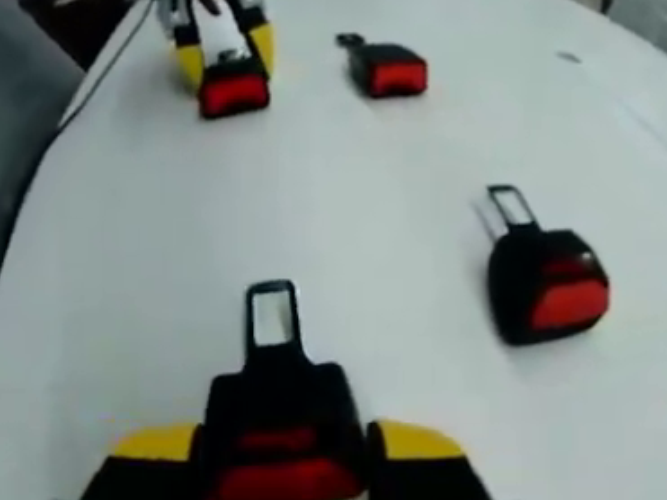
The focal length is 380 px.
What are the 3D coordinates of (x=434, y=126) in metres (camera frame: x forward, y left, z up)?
(0.250, -0.072, 0.085)

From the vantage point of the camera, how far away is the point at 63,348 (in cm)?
14.4

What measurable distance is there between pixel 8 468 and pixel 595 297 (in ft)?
0.877

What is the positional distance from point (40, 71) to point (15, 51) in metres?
0.045

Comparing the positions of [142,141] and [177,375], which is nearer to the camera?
[177,375]

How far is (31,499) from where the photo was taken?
0.311 ft

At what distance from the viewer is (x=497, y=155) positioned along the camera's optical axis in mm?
229

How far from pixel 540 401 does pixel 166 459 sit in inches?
5.33

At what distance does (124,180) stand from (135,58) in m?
0.293

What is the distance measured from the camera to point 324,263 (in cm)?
17.4

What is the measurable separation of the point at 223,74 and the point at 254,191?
11.1cm

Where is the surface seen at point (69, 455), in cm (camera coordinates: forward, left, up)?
(11.1, 10.6, -8.7)

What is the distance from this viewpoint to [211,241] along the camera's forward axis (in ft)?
0.608

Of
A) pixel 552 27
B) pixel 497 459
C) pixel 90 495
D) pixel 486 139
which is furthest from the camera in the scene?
pixel 552 27

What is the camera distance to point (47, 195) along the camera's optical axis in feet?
0.731

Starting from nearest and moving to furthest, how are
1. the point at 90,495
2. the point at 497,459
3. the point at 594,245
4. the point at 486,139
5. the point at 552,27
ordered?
1. the point at 90,495
2. the point at 497,459
3. the point at 594,245
4. the point at 486,139
5. the point at 552,27

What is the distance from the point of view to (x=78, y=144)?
265 mm

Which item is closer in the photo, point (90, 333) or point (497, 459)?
point (497, 459)

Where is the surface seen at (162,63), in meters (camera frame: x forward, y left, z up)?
(0.367, 0.189, 0.218)

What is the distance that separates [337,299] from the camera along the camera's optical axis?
16.2cm

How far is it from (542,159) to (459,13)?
0.388m

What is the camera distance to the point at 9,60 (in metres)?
0.258

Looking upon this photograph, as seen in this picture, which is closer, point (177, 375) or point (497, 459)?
point (497, 459)
